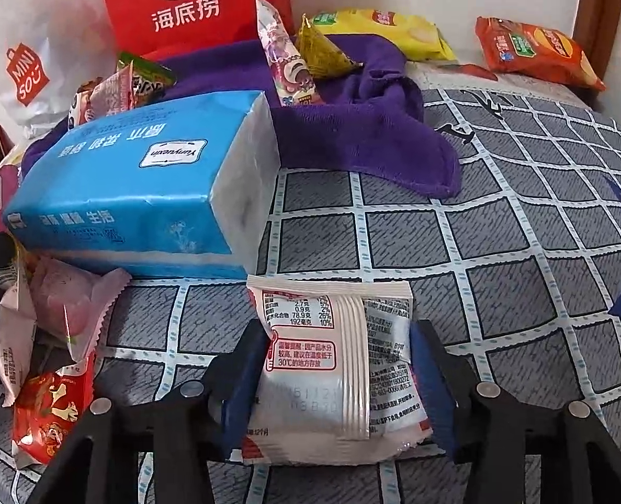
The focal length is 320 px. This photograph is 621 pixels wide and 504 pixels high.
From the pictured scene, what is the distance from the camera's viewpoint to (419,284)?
13.1 cm

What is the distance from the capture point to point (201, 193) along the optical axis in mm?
102

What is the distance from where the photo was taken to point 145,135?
0.126 metres

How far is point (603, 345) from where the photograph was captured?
94mm

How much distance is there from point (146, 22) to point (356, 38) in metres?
0.262

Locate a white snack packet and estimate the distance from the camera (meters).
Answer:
[334, 361], 0.099 meters

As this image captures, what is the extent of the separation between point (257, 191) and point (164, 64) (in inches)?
12.40

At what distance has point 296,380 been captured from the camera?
9.5cm

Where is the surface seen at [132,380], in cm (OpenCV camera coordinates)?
(-7.8, 5.5, 11.7)

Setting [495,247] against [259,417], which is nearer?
[259,417]

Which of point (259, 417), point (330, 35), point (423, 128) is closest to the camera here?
point (259, 417)

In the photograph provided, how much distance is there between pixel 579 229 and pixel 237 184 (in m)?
0.180

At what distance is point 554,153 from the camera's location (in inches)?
7.09

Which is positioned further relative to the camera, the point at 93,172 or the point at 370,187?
the point at 370,187

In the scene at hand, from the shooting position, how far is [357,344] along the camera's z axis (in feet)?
0.339

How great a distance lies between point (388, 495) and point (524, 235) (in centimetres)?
13.2

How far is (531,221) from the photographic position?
0.465 feet

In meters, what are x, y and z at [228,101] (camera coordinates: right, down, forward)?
(-0.040, -0.071, 0.139)
